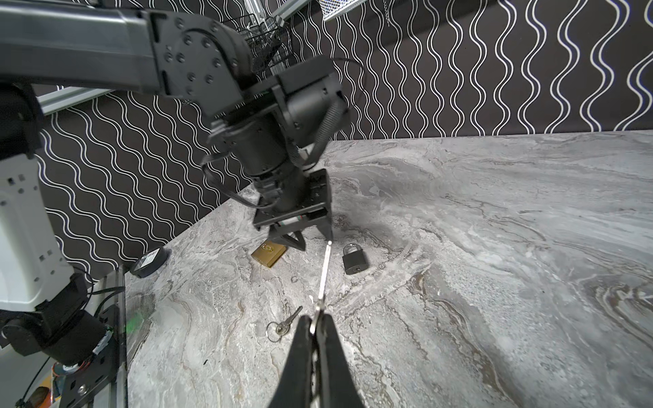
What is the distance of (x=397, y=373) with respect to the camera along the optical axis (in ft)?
0.704

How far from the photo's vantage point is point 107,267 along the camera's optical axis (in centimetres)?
62.6

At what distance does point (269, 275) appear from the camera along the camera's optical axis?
0.389 m

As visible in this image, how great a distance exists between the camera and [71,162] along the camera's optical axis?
21.64 inches

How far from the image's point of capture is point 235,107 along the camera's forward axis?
0.631ft

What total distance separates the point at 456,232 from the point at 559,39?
1.170 feet

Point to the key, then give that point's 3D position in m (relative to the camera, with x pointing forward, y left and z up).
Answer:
[286,323], at (0.300, 0.037, -0.155)

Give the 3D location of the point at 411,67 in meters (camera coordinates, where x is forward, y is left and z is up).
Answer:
(0.555, -0.235, 0.298)

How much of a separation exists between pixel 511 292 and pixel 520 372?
72mm

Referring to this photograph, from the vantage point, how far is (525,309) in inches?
8.53

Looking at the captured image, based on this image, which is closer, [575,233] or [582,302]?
[582,302]

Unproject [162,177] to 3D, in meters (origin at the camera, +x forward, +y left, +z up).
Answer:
(0.678, 0.452, 0.057)

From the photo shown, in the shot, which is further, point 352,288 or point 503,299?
point 352,288

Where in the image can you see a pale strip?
(324,272)

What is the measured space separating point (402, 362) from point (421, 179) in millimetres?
309

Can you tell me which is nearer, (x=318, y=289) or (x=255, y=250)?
(x=318, y=289)

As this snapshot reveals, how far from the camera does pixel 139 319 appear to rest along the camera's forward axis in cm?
42.5

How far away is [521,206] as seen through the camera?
0.308 metres

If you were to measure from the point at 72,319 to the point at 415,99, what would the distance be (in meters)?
0.792
